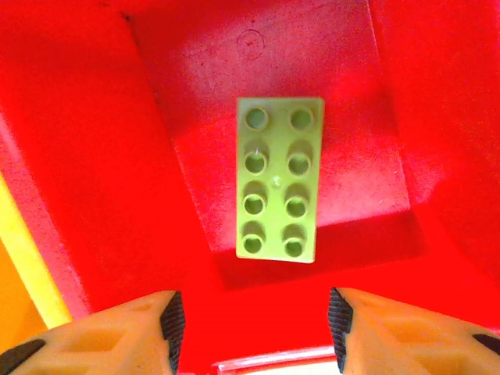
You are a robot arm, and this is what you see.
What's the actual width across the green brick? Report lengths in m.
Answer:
About 0.031 m
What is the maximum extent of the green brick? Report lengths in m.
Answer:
About 0.063 m
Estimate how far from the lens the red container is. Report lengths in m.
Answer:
About 0.116 m
